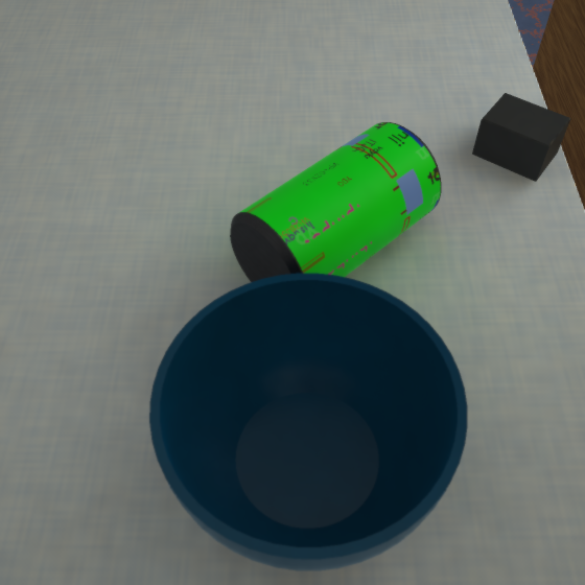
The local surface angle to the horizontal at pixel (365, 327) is 76°.
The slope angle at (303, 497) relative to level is 0°.
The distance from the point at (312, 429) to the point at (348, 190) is 13.3 cm.
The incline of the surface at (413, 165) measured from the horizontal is 37°.
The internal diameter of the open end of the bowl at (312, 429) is 12.8 cm.
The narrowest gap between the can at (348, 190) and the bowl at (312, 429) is 1.8 cm.
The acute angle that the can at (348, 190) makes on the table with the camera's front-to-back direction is 48°.
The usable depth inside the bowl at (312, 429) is 6.4 cm.
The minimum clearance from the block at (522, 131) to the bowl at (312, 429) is 19.6 cm.
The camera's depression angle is 53°.
